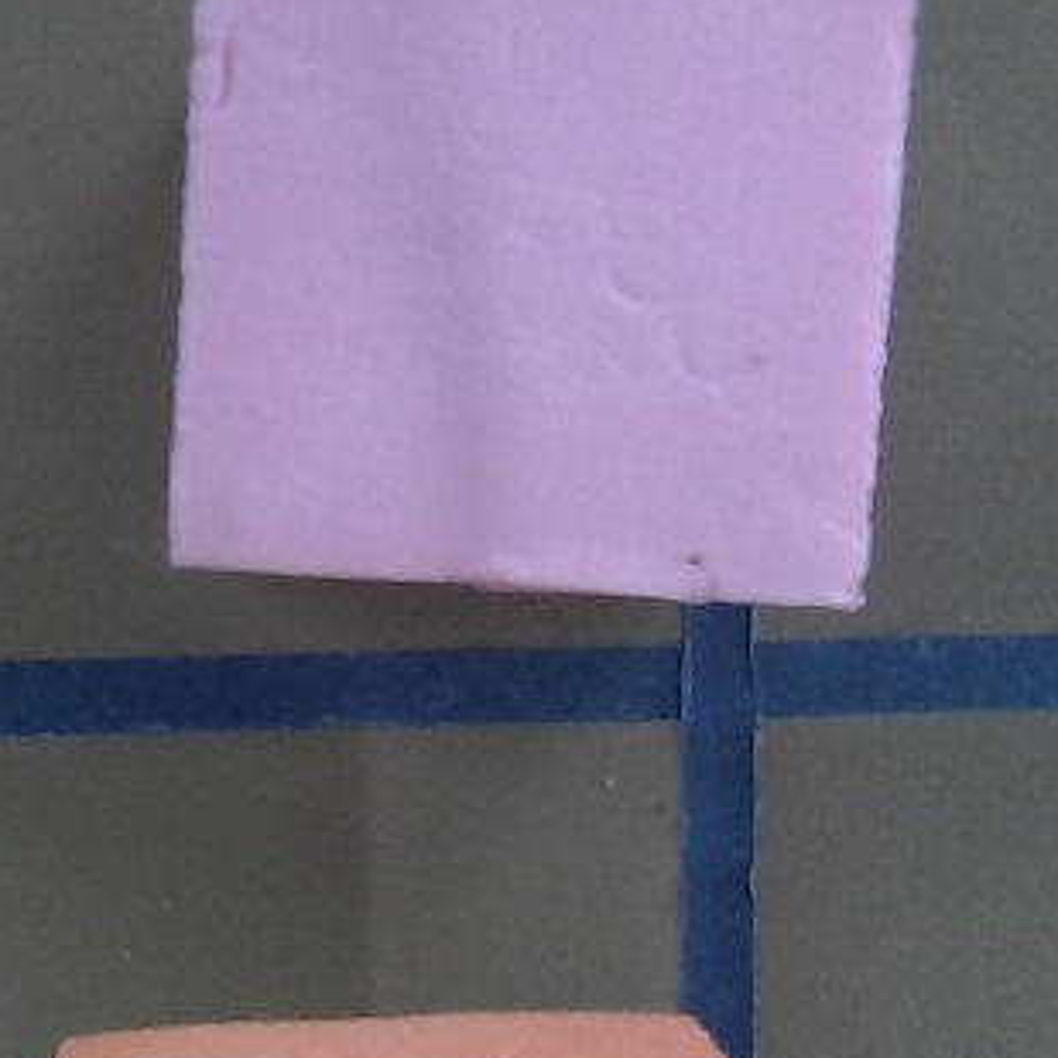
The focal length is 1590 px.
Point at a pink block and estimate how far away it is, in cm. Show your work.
Position in the image: (549, 162)
Opposite edges: (185, 216), (892, 263)
Apparent span = sqrt((892 - 185)**2 + (263 - 216)**2) = 709 px
Real span ~ 6.1 cm
Distance from the camera = focal length * real span / apparent span = 1590 * 6.1 / 709 = 13.7 cm
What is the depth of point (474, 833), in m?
0.203
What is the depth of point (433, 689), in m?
0.201
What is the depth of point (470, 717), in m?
0.201
